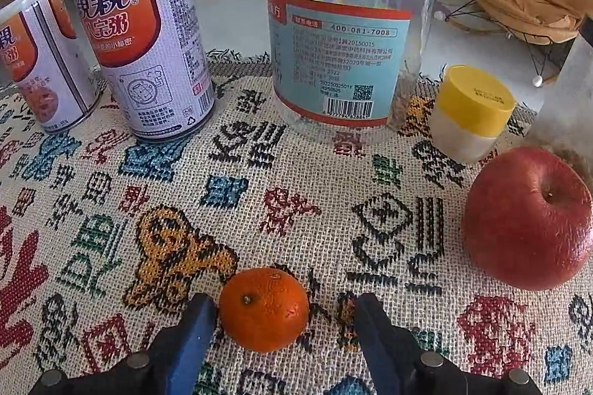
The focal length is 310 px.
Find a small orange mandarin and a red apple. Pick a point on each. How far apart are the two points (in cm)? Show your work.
Small orange mandarin: pixel (264, 310), depth ≈ 10.5 cm
Red apple: pixel (530, 219), depth ≈ 9.3 cm
Offset across the image ≈ 10.8 cm
Depth offset = 10.5 - 9.3 = 1.2 cm
Distance = sqrt(offset across the image^2 + depth offset^2) = sqrt(10.8^2 + 1.2^2) = 10.9 cm
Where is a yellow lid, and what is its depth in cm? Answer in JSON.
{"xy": [472, 111], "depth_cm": 13.7}
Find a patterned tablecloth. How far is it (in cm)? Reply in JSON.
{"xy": [329, 237], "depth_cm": 14.5}
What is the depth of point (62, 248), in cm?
14.7
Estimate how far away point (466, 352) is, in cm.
11.2
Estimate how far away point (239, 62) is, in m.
0.231
